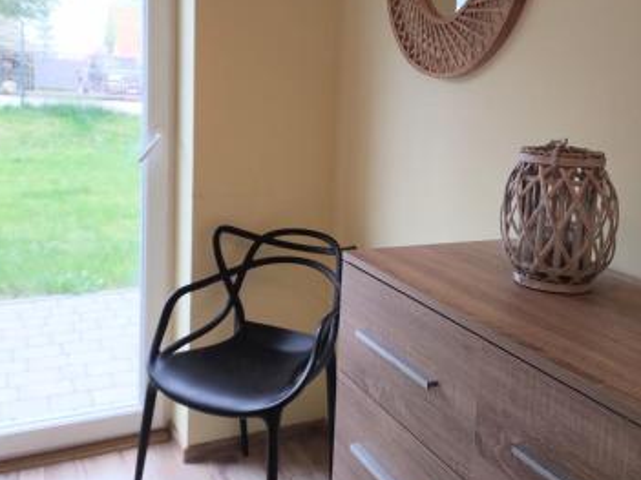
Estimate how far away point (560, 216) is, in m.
1.060
